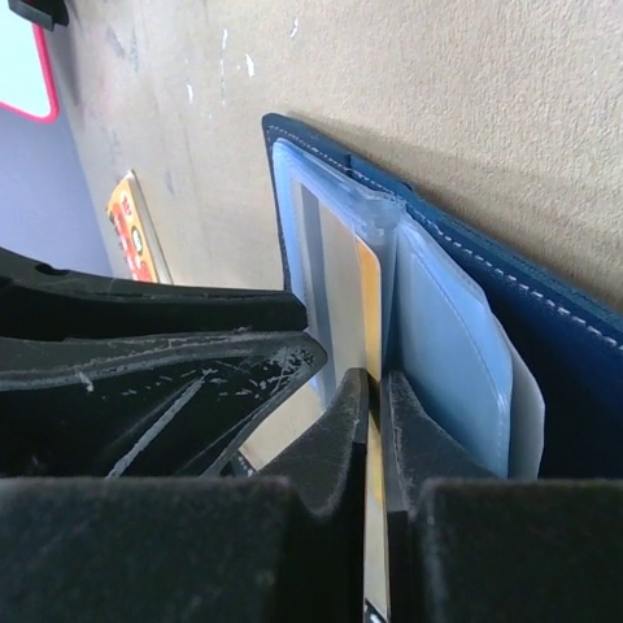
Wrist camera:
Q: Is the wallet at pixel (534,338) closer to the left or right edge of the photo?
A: right
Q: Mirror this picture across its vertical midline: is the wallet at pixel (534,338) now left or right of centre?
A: left
